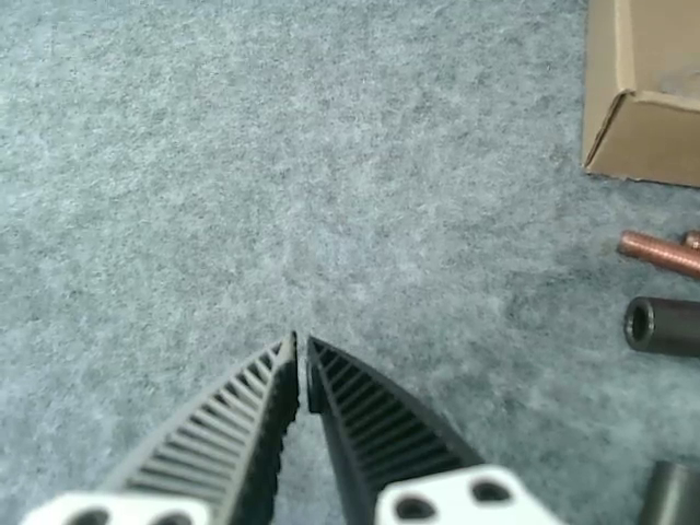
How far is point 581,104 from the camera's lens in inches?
7.41

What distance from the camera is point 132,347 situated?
0.179m

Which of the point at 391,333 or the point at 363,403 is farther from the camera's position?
the point at 391,333

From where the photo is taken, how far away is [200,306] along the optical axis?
0.181m

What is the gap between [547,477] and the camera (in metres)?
0.149

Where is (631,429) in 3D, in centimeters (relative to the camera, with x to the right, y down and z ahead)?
(8.7, 4.9, 15.1)

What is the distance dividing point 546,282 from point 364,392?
94 millimetres

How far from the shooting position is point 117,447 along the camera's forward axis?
167 mm

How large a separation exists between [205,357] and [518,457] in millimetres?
108

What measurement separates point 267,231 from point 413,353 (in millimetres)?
71

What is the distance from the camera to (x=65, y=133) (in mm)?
215

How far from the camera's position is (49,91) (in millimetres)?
223

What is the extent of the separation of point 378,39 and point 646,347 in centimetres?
15.7

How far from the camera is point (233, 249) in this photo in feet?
0.613

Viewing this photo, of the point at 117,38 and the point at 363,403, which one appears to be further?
the point at 117,38

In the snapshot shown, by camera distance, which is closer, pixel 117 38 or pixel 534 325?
pixel 534 325

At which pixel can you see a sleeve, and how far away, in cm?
(663, 326), 14.9 cm

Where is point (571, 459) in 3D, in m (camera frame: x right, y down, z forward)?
(0.068, 0.058, 0.150)
